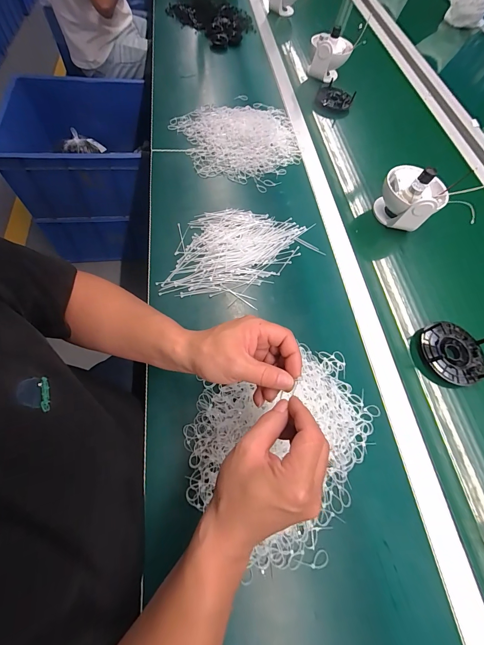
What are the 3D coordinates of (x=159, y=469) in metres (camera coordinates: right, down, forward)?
(-0.108, 0.184, 0.392)

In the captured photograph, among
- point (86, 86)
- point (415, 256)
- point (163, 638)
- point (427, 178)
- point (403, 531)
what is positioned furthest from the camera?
point (86, 86)

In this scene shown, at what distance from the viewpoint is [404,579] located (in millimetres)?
390

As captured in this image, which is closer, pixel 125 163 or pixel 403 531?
pixel 403 531

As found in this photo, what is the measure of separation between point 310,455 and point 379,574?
0.826 feet

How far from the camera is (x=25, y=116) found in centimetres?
91.1

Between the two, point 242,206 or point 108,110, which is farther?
point 108,110

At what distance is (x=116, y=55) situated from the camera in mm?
933

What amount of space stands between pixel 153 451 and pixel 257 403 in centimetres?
17.0

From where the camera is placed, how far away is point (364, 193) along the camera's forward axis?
64.8cm

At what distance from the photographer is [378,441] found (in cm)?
44.0

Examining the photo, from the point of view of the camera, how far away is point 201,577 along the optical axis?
252mm

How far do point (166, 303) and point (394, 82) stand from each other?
2.858ft

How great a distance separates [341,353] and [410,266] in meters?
0.278

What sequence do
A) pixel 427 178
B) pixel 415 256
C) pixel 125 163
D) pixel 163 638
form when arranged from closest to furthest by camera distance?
pixel 163 638 < pixel 427 178 < pixel 415 256 < pixel 125 163

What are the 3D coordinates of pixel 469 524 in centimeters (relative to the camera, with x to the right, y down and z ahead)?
(29.6, 25.9, 43.7)

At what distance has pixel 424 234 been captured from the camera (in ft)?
2.016

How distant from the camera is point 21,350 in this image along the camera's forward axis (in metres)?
0.232

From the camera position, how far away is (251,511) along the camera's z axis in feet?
0.818

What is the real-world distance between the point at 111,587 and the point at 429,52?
6.350 feet

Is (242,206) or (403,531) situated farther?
(242,206)

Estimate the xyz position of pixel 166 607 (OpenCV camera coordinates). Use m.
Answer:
(-0.063, 0.225, 0.260)

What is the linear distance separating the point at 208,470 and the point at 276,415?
0.153m
